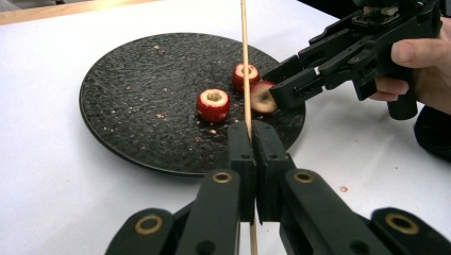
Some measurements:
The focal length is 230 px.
I want to know how far the red fruit slice at (213,102) is from the camera. Tell me briefly.
Answer: Approximately 201 millimetres.
narrower than 14 millimetres, the red fruit slice at (213,102)? Return a boolean.
Answer: False
Work out how far the round black textured plate at (145,82) is from the red fruit slice at (213,102). Tell me briefly.
Answer: Roughly 81 millimetres.
Along the viewing direction, how far away is the round black textured plate? Tell me briefly.
Answer: Roughly 232 millimetres from the viewpoint.
